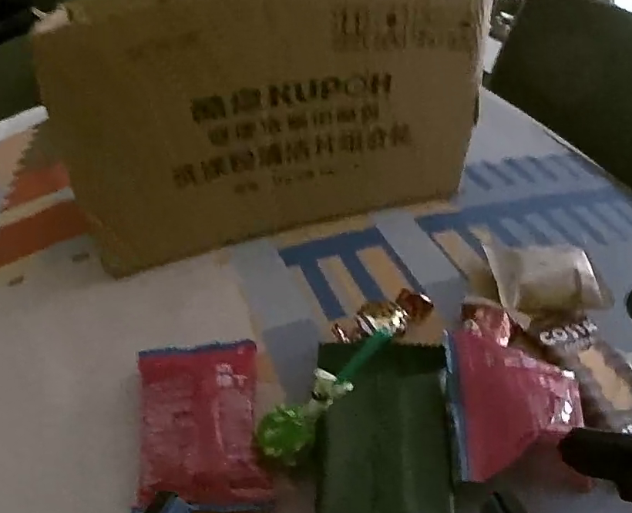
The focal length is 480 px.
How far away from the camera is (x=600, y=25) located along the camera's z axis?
626mm

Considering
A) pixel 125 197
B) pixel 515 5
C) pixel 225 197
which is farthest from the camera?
pixel 515 5

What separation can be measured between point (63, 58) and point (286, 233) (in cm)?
16.5

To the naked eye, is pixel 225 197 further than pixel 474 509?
Yes

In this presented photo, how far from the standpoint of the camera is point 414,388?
168 millimetres

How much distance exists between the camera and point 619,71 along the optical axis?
23.87 inches

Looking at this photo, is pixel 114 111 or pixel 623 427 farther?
pixel 114 111

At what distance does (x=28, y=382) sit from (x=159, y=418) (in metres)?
0.096

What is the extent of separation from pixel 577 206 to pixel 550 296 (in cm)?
13.3

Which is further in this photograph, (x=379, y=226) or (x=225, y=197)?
(x=379, y=226)

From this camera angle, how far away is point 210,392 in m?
0.182

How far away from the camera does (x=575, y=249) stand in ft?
0.751

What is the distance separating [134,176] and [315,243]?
0.111 meters

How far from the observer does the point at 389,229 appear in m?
0.289

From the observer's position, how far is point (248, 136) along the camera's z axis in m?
0.239

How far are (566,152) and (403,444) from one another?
34.8 centimetres

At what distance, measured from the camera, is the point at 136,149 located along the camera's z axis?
0.220 metres

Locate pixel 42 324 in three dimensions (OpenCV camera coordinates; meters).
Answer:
(-0.160, 0.031, 0.243)

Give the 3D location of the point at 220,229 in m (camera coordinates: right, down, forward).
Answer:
(-0.055, -0.017, 0.270)

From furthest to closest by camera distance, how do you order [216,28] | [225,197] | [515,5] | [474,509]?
[515,5]
[225,197]
[216,28]
[474,509]

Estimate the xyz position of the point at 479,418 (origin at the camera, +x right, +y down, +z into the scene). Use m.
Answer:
(0.056, 0.053, 0.147)

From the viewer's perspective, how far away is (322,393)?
155 mm

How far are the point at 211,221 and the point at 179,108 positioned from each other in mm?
72
